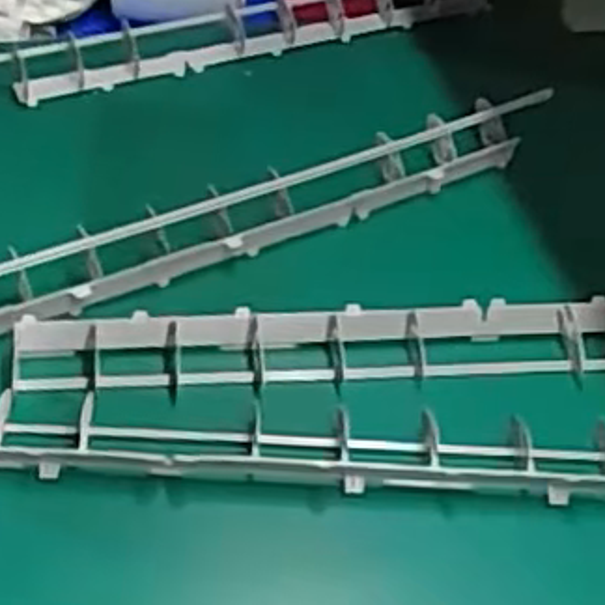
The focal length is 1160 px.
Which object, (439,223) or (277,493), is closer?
(277,493)

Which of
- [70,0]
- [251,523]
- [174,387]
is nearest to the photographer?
[251,523]

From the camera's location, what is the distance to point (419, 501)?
24.99 inches

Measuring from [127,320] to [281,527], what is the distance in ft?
0.52

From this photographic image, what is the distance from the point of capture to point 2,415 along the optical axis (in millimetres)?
642

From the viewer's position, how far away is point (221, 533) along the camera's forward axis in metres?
0.62

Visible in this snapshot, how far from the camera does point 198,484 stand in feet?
2.07

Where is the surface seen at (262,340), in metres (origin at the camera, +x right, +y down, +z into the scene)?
(-0.024, 0.023, 0.705)

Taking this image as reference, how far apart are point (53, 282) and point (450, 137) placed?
1.005 ft

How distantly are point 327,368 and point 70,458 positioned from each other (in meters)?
0.17

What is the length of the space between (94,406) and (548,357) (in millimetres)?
272

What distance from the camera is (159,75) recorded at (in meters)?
0.94

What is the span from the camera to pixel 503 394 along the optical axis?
0.69 metres

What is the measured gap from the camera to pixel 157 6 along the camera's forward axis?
1091mm

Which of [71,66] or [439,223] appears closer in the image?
[439,223]

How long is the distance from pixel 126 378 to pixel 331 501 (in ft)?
0.47

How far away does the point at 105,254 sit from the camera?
2.365 feet

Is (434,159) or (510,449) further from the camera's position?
(434,159)

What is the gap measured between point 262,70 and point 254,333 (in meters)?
0.33

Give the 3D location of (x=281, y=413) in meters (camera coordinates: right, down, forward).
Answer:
(-0.013, 0.062, 0.665)

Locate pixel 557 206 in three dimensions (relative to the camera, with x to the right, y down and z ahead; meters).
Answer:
(0.174, -0.067, 0.820)

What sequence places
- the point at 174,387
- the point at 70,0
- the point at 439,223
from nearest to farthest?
the point at 174,387
the point at 439,223
the point at 70,0

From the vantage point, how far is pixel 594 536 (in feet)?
2.08
